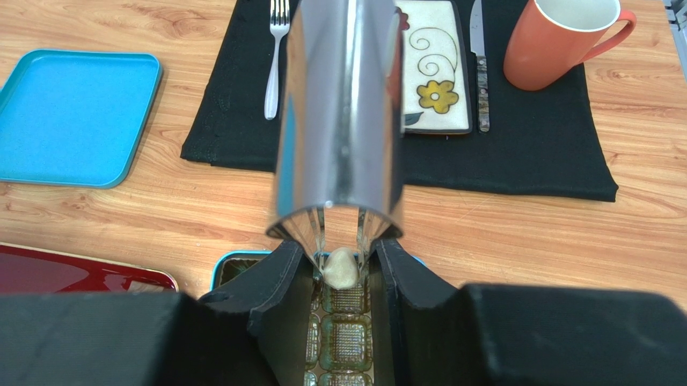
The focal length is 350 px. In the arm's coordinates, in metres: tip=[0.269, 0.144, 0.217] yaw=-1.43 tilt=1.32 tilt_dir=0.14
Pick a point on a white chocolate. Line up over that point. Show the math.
White chocolate: pixel (340, 272)
Spot straight below the gripper: (337, 231)
Error right in the image: about 0.001 m
Error up in the image: about -0.021 m
Image right, in the arm's axes = (cos(yaw), sin(yaw)) = (cos(-1.43), sin(-1.43)) = (0.140, -0.990)
Image up, in the arm's axes = (-sin(yaw), cos(yaw)) = (0.990, 0.140)
Move = error right * image right + error up * image up = 0.001 * (0.140, -0.990) + (-0.021) * (0.990, 0.140) = (-0.021, -0.004) m
Goal = tip + move = (0.269, 0.144) + (-0.021, -0.004) = (0.248, 0.140) m
Distance to move = sqrt((-0.021)^2 + (-0.004)^2) = 0.021 m
Lined up already (within 0.02 m)? 0.021 >= 0.02, so no
